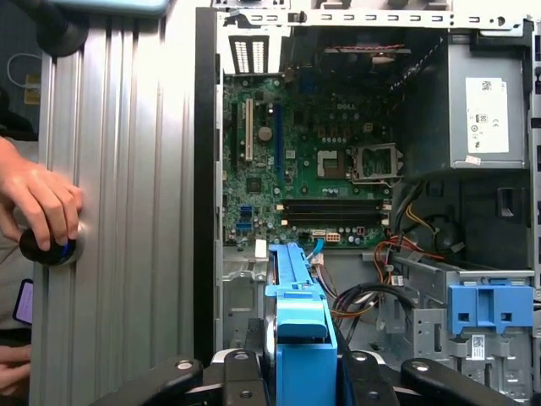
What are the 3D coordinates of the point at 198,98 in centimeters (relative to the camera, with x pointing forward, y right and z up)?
(32.0, -6.9, 10.4)

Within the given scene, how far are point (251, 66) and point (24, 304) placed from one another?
1.982ft

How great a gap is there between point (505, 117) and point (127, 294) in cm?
52.3

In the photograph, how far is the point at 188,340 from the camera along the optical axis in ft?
1.594

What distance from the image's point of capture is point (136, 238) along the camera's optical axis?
1.602 feet

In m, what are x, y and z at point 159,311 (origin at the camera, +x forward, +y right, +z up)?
(0.486, -0.162, -0.152)

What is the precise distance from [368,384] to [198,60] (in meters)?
0.314

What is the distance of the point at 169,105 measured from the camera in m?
0.493

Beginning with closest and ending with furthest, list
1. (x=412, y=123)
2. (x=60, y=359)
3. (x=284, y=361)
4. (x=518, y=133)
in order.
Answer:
1. (x=284, y=361)
2. (x=518, y=133)
3. (x=412, y=123)
4. (x=60, y=359)

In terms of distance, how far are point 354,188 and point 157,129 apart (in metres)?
0.300

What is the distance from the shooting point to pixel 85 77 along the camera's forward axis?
0.493m

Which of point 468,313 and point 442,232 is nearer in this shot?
point 468,313

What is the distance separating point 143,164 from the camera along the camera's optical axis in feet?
1.610

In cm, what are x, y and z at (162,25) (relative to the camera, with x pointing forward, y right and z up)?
(49.6, -16.1, 27.2)

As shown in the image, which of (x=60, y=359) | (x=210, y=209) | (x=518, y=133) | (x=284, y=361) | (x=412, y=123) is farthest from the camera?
(x=60, y=359)

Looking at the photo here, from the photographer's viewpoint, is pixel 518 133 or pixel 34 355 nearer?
pixel 518 133

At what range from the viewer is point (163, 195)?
49.0 centimetres

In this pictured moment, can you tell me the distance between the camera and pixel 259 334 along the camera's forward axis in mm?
137

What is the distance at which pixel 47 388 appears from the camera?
1.567 feet

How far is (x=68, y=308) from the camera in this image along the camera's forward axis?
482 millimetres

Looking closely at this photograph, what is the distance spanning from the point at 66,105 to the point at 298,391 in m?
0.536

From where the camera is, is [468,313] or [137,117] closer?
[468,313]

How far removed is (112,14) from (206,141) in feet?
1.035
